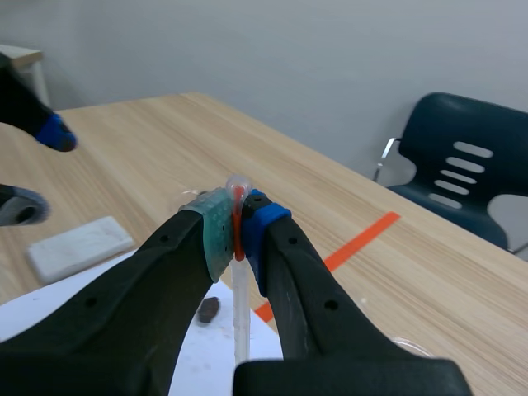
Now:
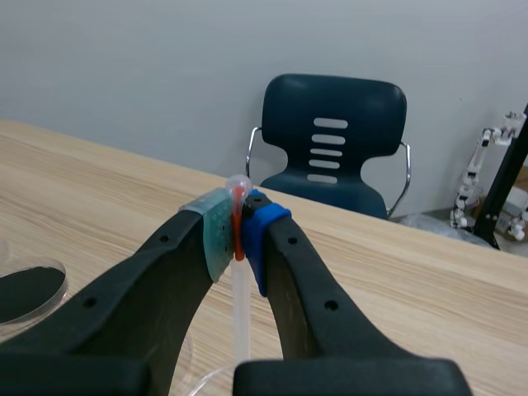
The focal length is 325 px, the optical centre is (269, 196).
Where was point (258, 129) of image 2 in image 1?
[396, 139]
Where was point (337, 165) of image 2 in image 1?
[466, 192]
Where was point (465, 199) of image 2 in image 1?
out of view
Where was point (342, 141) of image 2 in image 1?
[480, 170]
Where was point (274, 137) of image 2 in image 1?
[409, 150]
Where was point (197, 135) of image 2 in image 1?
[335, 131]
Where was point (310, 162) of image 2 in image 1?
[437, 182]
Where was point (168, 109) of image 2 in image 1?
[317, 103]
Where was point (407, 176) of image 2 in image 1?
out of view
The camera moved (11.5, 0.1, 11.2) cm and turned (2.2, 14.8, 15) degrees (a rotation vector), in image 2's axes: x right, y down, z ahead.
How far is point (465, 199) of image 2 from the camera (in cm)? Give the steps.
Same point in image 1: out of view, so can't triangulate
Depth ≈ 138.4 cm
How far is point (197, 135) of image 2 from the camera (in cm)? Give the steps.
Same point in image 1: (335, 131)
Lens distortion: small
With the camera's turn undone = (335, 131) rotated by (-2.2, -14.8, -15) degrees = (234, 141)
Parallax in x = 234 - 197 = 37 px
Pixels from centre = 234 - 269 = -35 px
Depth = (focal length * move right - pixels from centre * move ahead) / parallax = (325 * 11.5 - (-35) * 11.2) / 37 = (3737.5 - (-392)) / 37 = 4129.5 / 37 = 111.6 cm
